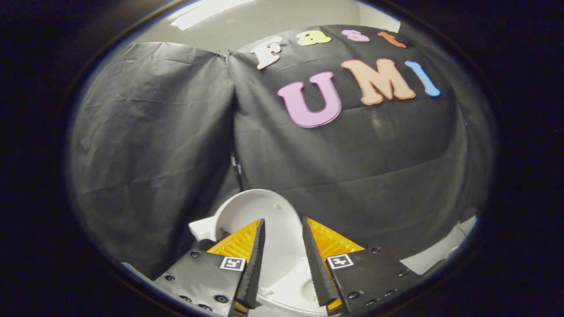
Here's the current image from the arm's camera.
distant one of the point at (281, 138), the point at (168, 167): The point at (281, 138).
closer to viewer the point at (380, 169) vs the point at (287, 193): The point at (380, 169).
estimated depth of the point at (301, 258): 43.6 cm.
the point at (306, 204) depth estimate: 66.3 cm.
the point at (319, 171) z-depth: 64.2 cm.
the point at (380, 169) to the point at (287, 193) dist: 45.8 cm.
